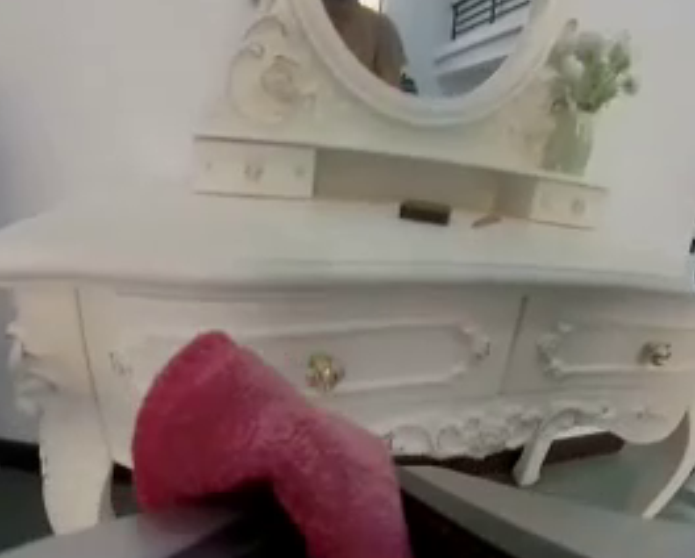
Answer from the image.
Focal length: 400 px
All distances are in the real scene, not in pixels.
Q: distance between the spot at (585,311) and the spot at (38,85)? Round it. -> 94 cm
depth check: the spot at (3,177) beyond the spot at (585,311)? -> yes
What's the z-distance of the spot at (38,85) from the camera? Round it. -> 58 cm
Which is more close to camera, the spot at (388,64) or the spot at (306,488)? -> the spot at (306,488)
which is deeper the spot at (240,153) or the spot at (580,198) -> the spot at (580,198)
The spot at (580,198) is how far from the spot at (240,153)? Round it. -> 61 cm
